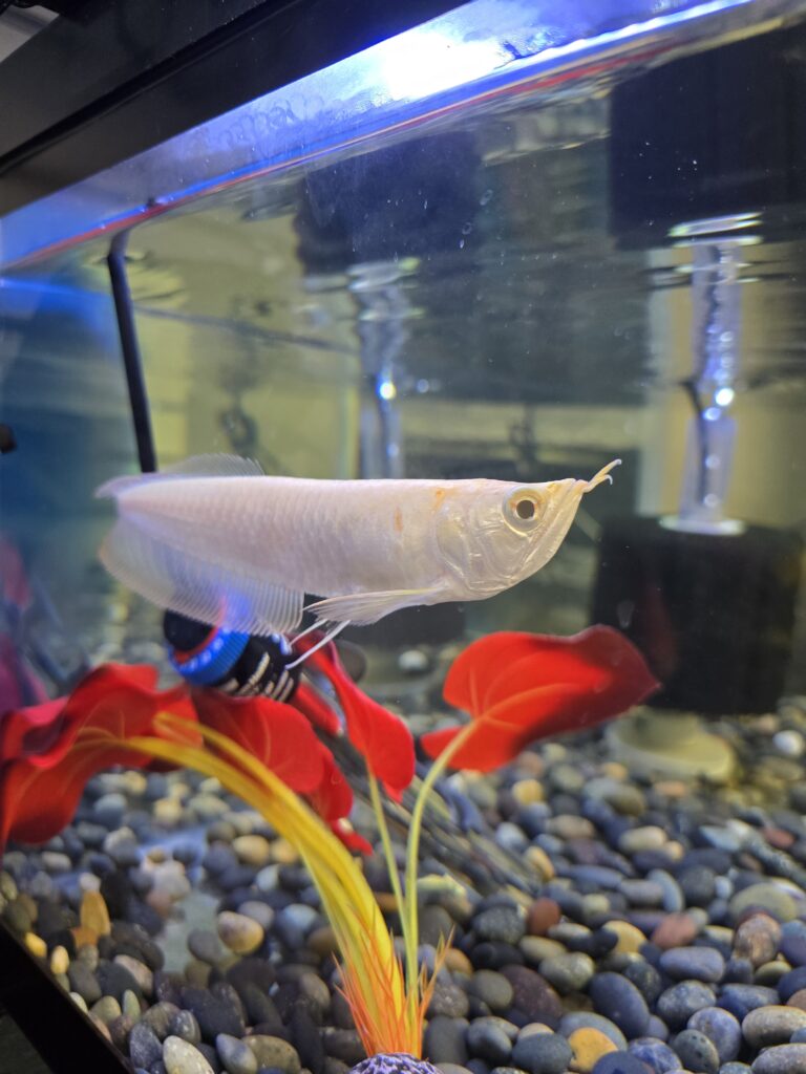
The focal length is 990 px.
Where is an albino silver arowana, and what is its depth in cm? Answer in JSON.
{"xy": [324, 541], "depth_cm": 27.2}
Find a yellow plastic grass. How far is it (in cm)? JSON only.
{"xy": [334, 886], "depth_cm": 32.0}
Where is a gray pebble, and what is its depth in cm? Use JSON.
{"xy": [764, 901], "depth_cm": 40.0}
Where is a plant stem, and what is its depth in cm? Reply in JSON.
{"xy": [415, 838], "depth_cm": 32.8}
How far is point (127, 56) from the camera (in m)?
0.30
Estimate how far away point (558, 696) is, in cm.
32.3
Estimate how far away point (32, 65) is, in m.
0.33
